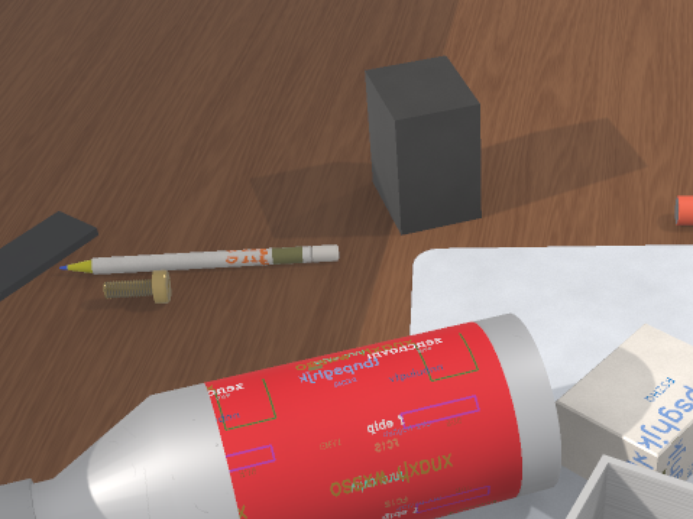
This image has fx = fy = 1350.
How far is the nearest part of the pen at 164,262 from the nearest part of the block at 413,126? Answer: 33 mm
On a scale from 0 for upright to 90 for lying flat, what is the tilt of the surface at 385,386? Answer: 74 deg
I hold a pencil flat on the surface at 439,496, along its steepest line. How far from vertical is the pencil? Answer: 4 deg
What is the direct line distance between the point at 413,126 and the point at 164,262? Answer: 132 mm
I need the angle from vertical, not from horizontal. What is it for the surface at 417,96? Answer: 90 deg
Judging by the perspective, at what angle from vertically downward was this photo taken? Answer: 53 deg
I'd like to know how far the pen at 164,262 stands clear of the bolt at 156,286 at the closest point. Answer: 12 mm
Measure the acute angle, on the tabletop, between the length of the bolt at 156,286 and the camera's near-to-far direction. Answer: 88 deg
